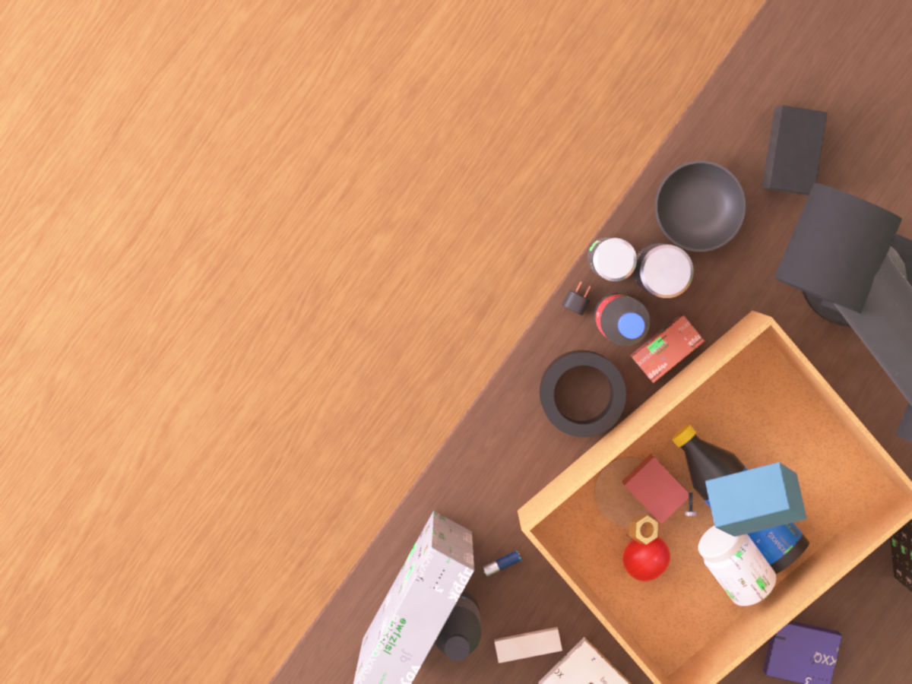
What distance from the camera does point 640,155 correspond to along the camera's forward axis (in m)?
3.485

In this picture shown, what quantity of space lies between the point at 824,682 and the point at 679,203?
2.126ft

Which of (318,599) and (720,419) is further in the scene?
(318,599)

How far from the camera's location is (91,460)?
3514mm

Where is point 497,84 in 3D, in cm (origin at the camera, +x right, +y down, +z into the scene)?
(6.7, -41.3, 347.8)

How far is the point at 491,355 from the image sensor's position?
3.504 m

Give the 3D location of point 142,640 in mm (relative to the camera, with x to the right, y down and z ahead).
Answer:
(-512, 487, 3532)

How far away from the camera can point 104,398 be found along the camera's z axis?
11.508ft

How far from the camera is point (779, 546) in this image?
2749 mm

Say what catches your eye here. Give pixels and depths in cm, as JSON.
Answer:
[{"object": "nut", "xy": [650, 529], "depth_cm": 276.4}, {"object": "box", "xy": [667, 348], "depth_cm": 276.8}]

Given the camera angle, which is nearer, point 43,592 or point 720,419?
point 720,419

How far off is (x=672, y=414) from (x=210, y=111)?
106.1 cm

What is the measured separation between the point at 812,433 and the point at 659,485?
218 millimetres

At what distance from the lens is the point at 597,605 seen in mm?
2707

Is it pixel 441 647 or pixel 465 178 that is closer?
pixel 441 647

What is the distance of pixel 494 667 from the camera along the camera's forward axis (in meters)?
2.830

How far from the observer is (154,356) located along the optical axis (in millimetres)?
3504

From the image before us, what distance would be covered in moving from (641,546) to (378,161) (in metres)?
0.978
